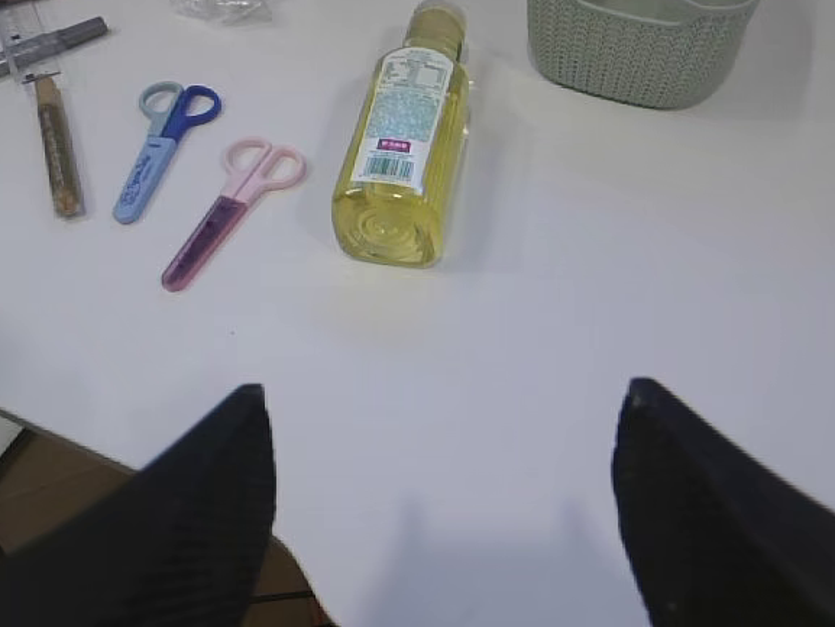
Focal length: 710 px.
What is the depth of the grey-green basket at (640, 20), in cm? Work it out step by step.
Real span ≈ 14.2 cm
Opposite edges: (527, 20), (748, 20)
Apparent span = 748 - 527 = 221 px
Distance = focal length · real span / apparent span = 710 · 14.2 / 221 = 45.6 cm
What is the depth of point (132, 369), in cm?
37.1
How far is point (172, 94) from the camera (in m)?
0.501
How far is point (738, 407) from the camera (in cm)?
36.7
